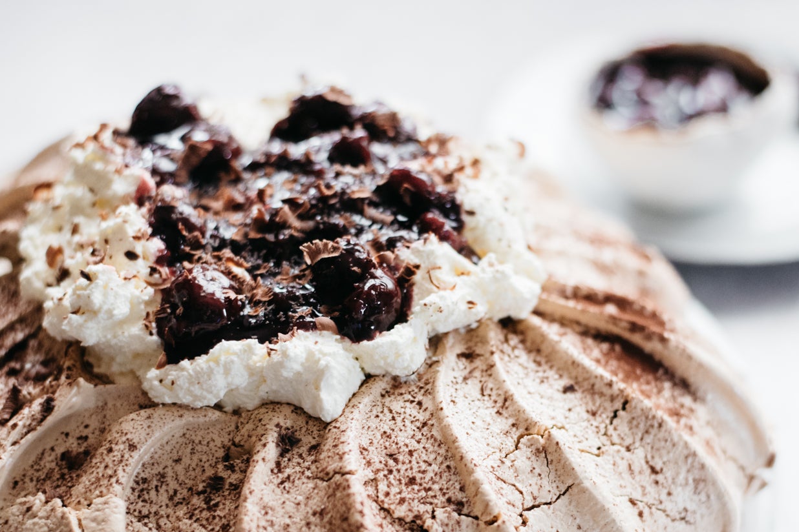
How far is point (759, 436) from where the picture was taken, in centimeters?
29.7 cm.
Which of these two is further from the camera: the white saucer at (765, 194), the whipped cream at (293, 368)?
The white saucer.
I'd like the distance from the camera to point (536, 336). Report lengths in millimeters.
285 mm.
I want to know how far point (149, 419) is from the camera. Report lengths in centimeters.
26.3 cm.
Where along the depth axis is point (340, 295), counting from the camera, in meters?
0.272 m.
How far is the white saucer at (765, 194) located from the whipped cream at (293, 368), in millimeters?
228 mm.
